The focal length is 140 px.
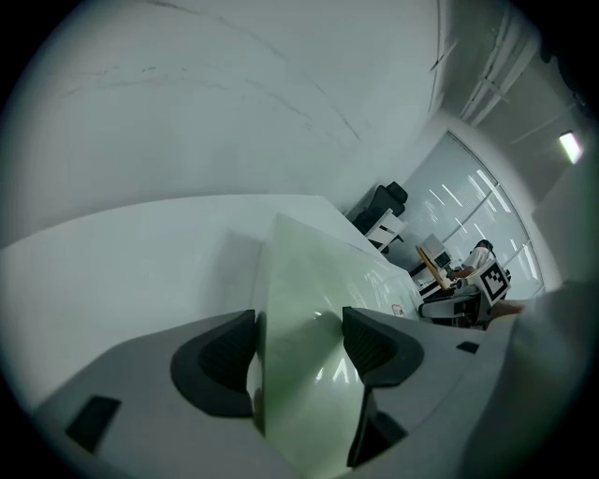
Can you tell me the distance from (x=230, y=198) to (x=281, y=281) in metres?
0.204

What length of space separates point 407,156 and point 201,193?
2.531m

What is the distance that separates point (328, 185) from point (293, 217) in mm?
742

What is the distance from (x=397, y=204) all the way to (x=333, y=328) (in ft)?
7.172

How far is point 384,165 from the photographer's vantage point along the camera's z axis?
4.571 feet

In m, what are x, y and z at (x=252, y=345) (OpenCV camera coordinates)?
(-0.030, 0.066, 0.075)

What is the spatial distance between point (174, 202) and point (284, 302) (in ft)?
0.703

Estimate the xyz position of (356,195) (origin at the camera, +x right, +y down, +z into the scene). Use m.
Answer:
(0.680, -0.535, 1.586)

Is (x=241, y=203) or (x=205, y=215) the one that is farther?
(x=241, y=203)

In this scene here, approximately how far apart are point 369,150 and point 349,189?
1.408ft

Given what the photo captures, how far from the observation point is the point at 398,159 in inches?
61.68

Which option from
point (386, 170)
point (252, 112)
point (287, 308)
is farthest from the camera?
point (386, 170)

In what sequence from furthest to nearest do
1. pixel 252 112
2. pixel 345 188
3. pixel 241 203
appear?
1. pixel 345 188
2. pixel 252 112
3. pixel 241 203

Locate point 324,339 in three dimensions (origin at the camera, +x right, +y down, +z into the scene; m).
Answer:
(0.017, 0.066, 0.082)

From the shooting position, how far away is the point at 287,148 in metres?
0.473

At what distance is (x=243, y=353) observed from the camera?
6.6 centimetres

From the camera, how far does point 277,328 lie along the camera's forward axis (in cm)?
7.4

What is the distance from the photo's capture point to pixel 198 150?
0.279 metres

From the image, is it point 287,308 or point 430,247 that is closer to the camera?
point 287,308

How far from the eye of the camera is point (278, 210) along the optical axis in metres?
0.289

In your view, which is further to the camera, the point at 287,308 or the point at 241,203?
the point at 241,203

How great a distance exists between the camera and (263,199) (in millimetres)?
288

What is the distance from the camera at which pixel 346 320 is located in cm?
8.7
